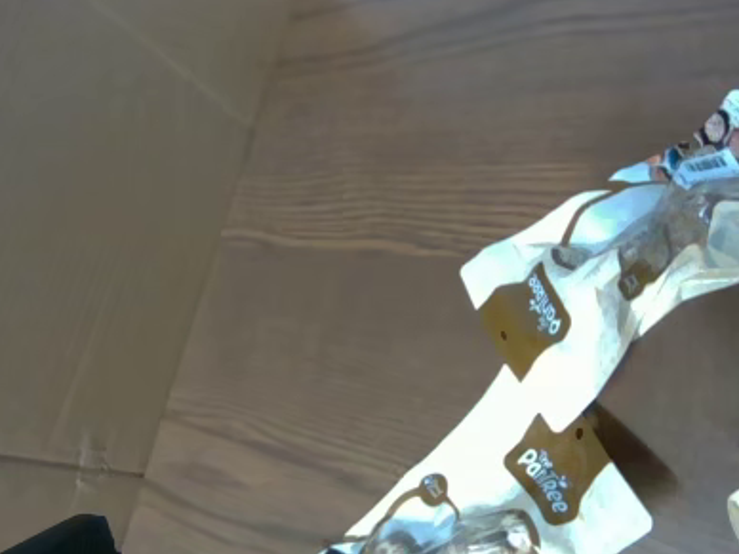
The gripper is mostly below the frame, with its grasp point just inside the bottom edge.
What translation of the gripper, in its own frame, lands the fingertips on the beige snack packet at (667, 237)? Right by 16.2 cm; down by 4.3 cm; forward by 30.2 cm
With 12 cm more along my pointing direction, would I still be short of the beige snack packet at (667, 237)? Yes
